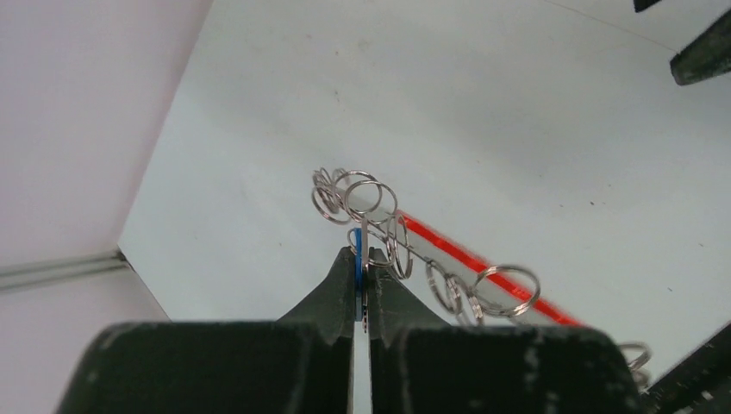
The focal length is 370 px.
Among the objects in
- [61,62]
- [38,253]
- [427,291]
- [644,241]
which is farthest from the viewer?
[38,253]

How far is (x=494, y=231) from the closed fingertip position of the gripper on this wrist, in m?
0.259

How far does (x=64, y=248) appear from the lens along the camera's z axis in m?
0.638

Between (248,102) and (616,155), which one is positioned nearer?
(616,155)

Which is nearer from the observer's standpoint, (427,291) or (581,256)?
(581,256)

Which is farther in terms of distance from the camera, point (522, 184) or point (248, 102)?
point (248, 102)

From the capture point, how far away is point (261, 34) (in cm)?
50.4

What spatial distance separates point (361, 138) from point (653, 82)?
0.922 feet

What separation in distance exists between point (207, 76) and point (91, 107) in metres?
0.166

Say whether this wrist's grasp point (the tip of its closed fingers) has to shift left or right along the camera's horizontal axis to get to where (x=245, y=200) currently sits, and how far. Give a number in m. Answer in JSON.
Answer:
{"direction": "left", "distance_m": 0.176}

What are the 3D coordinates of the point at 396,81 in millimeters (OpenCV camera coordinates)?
(31, -141, 414)

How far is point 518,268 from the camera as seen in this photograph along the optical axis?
0.360m

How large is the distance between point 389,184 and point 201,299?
381mm

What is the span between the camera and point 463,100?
381mm

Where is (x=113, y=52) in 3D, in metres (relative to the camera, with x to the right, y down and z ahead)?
(-0.349, -0.212, 0.502)

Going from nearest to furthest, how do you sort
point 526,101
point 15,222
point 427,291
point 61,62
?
point 526,101 < point 427,291 < point 61,62 < point 15,222

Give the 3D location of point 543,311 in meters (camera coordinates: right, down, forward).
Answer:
(0.169, 0.100, 0.355)

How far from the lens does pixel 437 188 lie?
399 mm

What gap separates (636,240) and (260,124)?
45.3 centimetres

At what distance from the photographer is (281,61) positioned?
491 millimetres

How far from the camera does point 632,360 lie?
32.2 centimetres

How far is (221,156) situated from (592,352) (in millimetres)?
583

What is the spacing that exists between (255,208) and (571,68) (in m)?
0.416

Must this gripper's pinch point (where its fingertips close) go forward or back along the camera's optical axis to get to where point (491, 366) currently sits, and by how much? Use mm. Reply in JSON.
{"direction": "back", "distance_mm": 117}

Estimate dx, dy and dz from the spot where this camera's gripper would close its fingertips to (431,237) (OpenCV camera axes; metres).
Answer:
(0.071, 0.014, 0.256)

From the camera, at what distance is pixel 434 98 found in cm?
39.5

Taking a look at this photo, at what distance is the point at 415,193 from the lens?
412 millimetres
